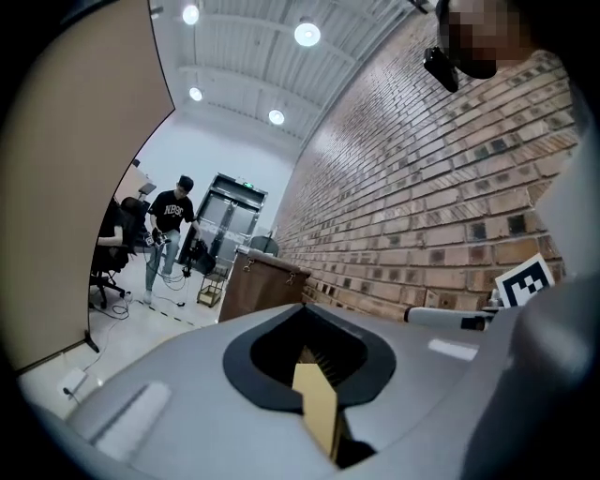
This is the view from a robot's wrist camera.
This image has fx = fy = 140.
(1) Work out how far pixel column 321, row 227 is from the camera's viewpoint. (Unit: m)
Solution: 1.09 metres.
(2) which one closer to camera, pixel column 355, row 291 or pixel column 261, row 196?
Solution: Pixel column 355, row 291.
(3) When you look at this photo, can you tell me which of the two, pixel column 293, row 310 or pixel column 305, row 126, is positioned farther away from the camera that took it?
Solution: Pixel column 305, row 126.
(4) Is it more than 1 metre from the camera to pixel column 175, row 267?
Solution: Yes.
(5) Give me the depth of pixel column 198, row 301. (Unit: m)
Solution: 1.85 metres.
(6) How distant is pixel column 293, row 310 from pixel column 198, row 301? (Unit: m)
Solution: 2.59 metres.
